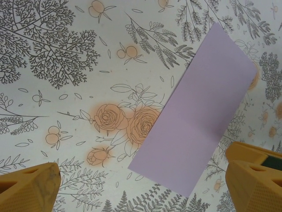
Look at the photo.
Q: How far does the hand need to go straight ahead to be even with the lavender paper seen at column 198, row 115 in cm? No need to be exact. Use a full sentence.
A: Only counting the approach direction, the lavender paper seen at column 198, row 115 is forward of the fingertip plane by 12 centimeters.
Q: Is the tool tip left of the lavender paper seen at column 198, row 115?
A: Yes
